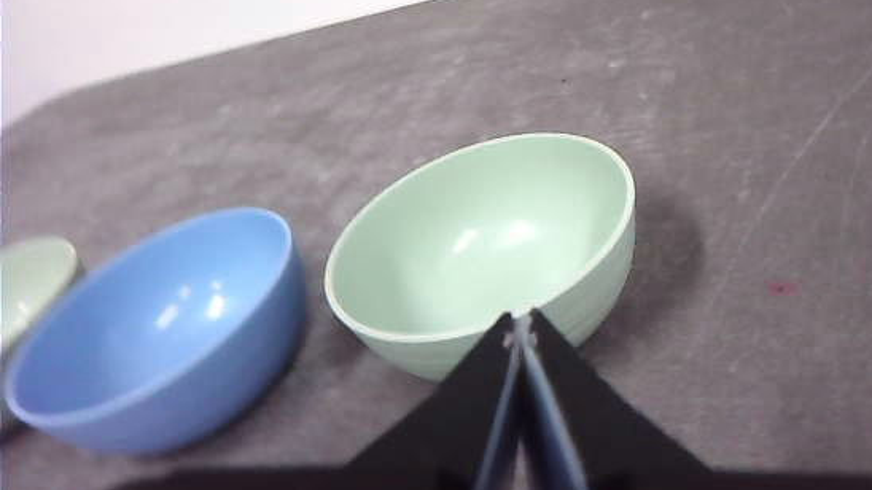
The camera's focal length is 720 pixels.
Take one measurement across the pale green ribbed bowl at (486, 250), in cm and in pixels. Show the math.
Physical span ≈ 12.6 cm
Edges: (325, 296), (635, 216)
Apparent span = √((635 - 325)² + (296 - 216)²) = 320 px
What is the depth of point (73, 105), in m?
0.923
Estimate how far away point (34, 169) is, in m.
0.750
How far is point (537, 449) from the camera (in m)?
0.104
